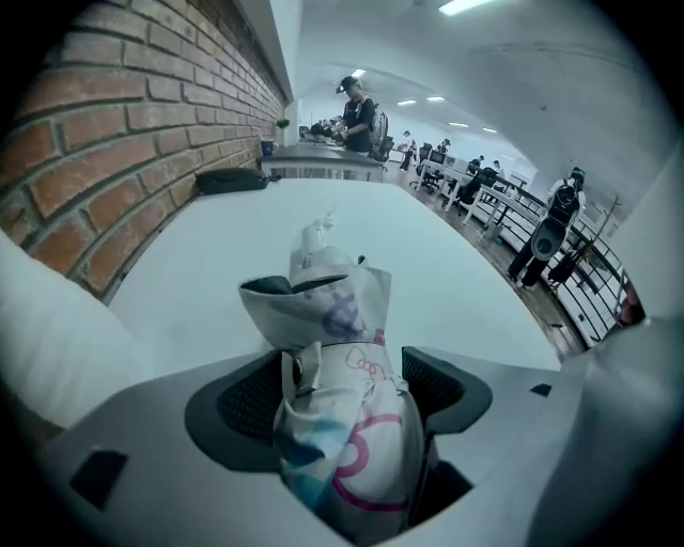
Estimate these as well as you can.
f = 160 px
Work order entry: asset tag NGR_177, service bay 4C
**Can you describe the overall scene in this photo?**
A gripper is over a white table, with a bundled piece of pale, printed fabric between its jaws. A brick wall runs along the left side. In the background, several people stand or work among desks in a large white room.

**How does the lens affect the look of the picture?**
The wide fisheye view curves straight lines and leaves the corners dark.

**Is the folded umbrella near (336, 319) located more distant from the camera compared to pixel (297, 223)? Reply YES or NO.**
NO.

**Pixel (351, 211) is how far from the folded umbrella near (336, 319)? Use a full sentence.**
In the real scene, the folded umbrella near (336, 319) and pixel (351, 211) are separated by 265 millimetres, point to point.

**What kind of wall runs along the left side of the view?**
A red brick wall

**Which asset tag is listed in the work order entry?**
The asset tag listed is NGR_177.

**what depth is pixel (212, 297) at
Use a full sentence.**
The z-distance from the camera to pixel (212, 297) is 133 millimetres.

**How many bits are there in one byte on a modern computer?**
Eight bits

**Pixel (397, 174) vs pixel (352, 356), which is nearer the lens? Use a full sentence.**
Between pixel (397, 174) and pixel (352, 356), the one more in the foreground is pixel (352, 356).

